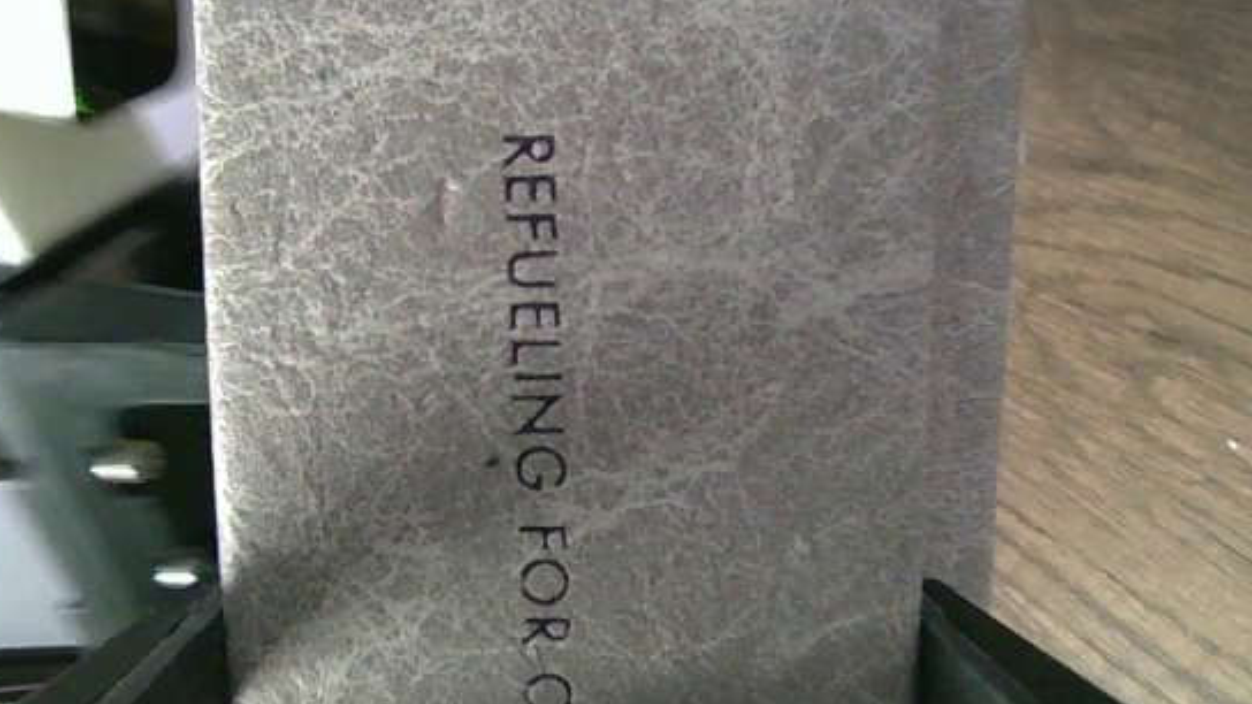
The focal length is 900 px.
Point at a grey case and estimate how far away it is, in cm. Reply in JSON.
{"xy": [613, 63], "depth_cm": 7.6}
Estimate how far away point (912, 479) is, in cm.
7.9
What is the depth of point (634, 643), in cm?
8.1
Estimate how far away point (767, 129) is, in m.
0.08
